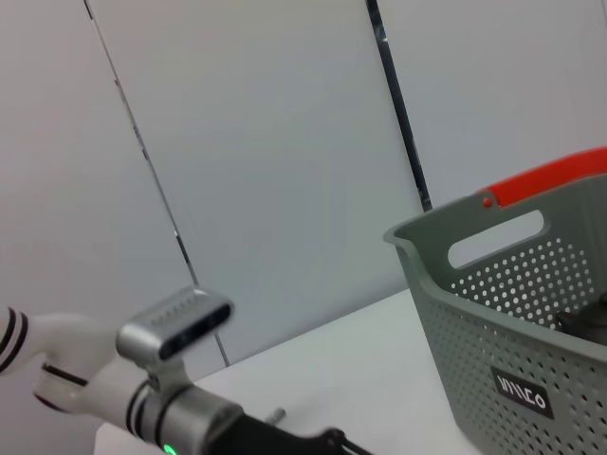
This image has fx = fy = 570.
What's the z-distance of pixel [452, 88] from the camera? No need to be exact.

84 centimeters.

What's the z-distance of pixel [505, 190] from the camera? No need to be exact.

56 centimeters.

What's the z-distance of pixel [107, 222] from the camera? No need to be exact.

81 centimeters.

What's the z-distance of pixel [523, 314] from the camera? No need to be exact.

58 centimeters.

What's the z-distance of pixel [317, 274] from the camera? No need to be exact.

91 centimeters.

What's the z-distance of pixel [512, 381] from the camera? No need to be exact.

38 centimeters.

